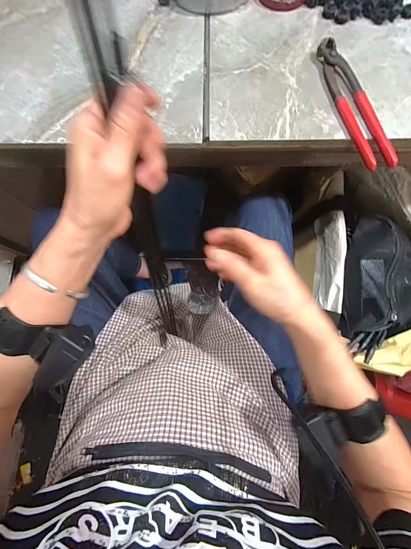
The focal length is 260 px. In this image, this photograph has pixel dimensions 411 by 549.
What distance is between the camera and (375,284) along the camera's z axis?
0.48 m

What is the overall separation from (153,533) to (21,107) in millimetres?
506

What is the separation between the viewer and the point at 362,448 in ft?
0.88

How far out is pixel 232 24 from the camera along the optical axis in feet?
1.29

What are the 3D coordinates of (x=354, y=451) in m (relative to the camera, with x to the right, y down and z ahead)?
(0.154, 0.183, 0.272)

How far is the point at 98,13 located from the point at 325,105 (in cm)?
36.6

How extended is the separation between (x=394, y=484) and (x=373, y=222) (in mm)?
440

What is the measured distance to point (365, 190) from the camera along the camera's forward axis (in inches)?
22.69

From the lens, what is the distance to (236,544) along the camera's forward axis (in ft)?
0.63

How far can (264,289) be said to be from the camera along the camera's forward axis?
0.887ft

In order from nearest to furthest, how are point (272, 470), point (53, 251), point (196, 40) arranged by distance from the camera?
point (53, 251), point (272, 470), point (196, 40)

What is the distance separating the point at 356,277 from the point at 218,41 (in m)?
0.46

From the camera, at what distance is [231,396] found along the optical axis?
37.1 centimetres

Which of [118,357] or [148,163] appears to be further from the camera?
[118,357]

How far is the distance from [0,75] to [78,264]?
1.171 ft

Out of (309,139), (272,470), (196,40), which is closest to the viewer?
(272,470)

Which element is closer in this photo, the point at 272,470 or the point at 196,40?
the point at 272,470

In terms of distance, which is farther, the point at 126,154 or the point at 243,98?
the point at 243,98

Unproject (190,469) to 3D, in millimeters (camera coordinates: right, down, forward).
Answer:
(-14, 190, 256)

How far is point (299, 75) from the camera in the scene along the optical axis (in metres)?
0.37

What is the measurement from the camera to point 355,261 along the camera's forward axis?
0.50 metres

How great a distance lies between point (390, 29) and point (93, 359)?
0.66 metres

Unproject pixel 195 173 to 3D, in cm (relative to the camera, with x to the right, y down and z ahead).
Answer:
(-4.2, -41.0, 107.1)
